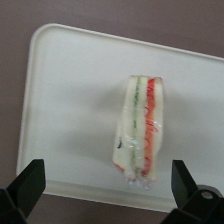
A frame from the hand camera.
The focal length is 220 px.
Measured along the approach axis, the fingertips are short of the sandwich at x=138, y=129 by 4.3 in.
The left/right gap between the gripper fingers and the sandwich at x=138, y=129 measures 1.1 in to the right.
